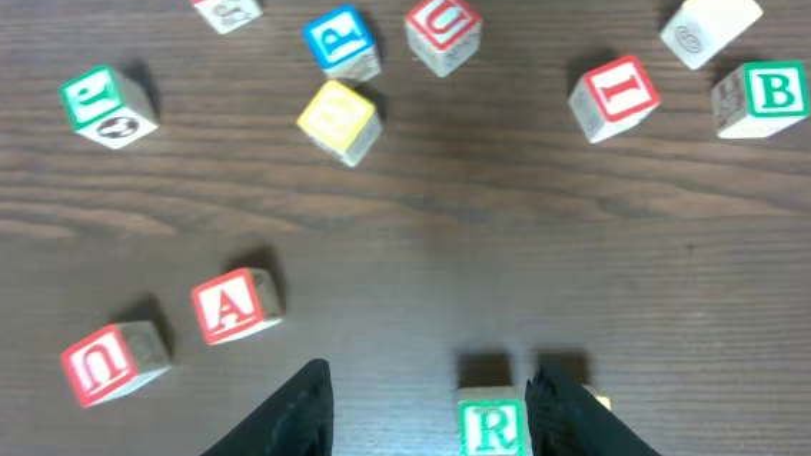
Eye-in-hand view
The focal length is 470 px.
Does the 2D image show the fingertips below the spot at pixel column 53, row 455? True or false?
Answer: False.
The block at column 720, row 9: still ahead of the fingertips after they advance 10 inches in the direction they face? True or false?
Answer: false
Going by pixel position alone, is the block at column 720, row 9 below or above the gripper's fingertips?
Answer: In the photo, the block at column 720, row 9 is above the gripper's fingertips.
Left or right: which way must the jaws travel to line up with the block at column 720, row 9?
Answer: Right, as far as I can tell.
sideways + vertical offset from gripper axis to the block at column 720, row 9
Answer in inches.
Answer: Shift 5.9 inches right and 2.6 inches up.
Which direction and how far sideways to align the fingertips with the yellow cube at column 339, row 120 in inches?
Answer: It comes to 1.8 inches left.
